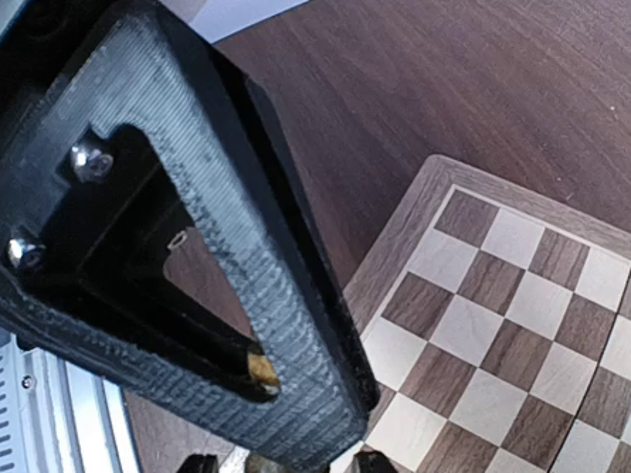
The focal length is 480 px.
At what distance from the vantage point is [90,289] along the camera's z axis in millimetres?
89

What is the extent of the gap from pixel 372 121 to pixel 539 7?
218 millimetres

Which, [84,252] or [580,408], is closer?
[84,252]

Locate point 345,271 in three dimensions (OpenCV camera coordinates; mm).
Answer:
(19, 22, 300)

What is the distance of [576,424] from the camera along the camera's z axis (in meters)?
0.204

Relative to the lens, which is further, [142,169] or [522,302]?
[522,302]

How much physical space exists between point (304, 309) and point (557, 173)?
0.290 m

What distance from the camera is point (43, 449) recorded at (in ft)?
0.894

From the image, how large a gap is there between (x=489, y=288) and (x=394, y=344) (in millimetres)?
60

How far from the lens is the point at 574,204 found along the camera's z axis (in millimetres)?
288

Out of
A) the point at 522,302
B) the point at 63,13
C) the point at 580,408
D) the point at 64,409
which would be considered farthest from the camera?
the point at 64,409

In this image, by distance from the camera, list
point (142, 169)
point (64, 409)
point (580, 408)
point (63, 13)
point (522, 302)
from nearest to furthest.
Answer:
point (63, 13)
point (142, 169)
point (580, 408)
point (522, 302)
point (64, 409)

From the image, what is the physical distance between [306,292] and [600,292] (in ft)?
0.738

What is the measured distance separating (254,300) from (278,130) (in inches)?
1.87

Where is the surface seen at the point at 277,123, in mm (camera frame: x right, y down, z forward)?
(-9, -25, 107)

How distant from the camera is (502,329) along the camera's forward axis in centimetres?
23.7

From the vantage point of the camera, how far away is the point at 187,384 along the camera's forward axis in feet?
0.247

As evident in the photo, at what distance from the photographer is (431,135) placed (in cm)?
33.9

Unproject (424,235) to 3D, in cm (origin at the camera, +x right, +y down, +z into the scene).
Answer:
(6.3, 0.0, 27.4)

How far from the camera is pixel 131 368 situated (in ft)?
0.248

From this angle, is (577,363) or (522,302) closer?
(577,363)

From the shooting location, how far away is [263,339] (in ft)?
0.239

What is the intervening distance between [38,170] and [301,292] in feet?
0.153
